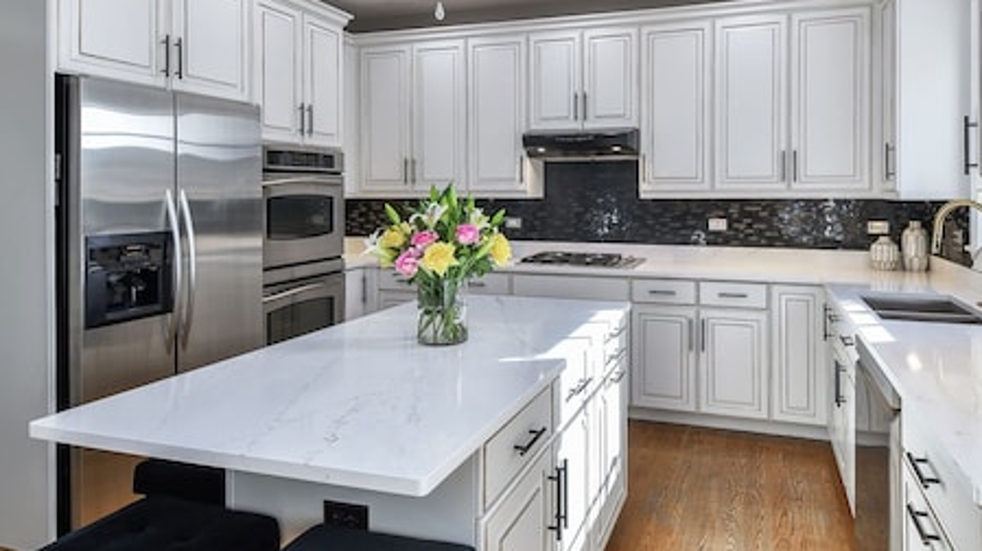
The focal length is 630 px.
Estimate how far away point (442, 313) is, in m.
1.808
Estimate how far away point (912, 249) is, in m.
3.305
